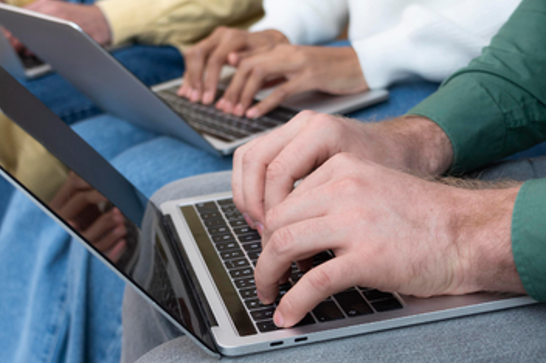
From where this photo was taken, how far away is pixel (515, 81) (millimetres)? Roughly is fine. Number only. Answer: 694
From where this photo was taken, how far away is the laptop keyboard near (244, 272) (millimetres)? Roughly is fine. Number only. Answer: 570
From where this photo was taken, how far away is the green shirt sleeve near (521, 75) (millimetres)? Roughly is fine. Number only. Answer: 694
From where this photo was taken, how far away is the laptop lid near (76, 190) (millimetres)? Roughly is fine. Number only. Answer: 553
